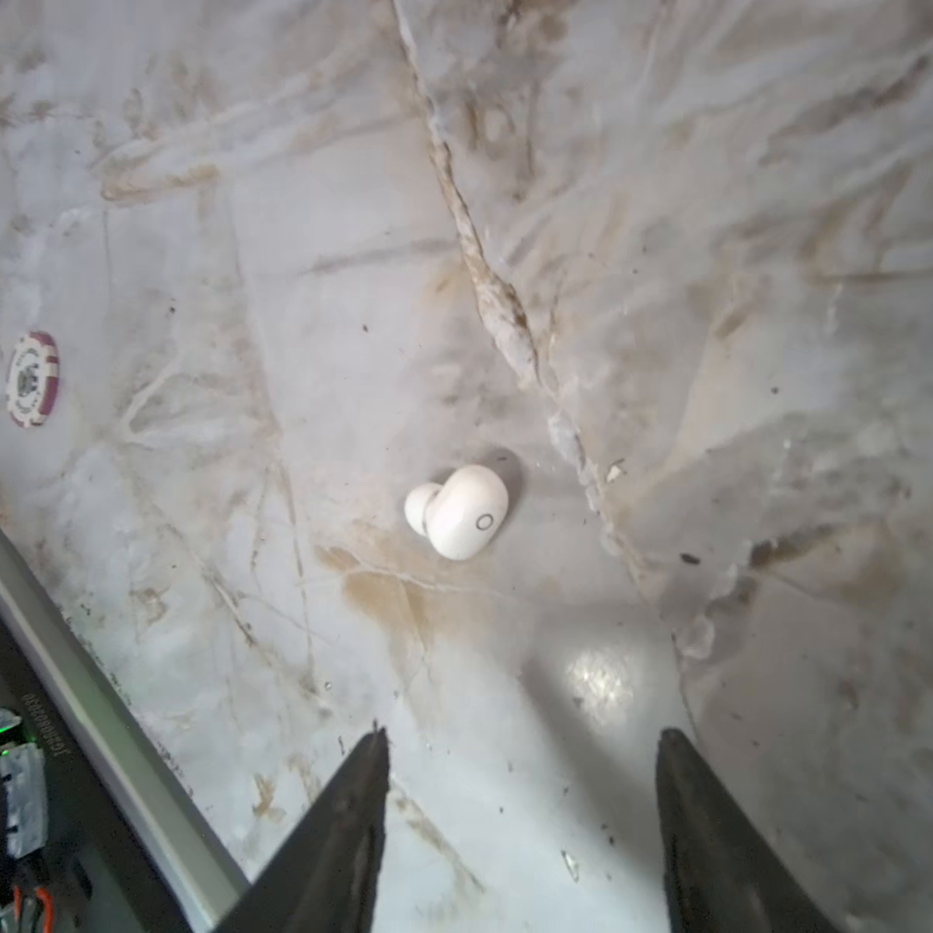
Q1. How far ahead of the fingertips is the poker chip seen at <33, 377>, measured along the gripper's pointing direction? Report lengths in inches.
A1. 6.4 in.

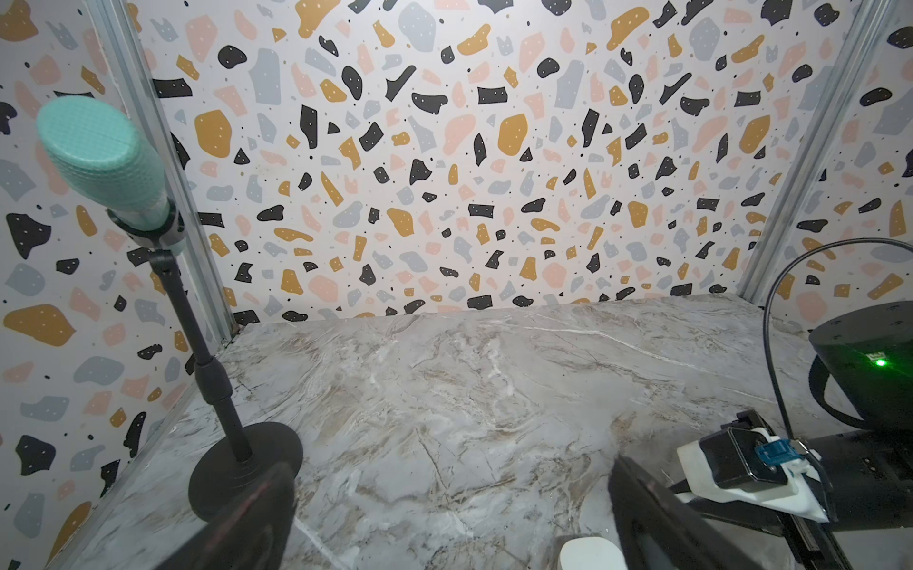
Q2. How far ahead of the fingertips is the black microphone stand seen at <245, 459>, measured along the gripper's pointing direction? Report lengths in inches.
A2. 7.6 in.

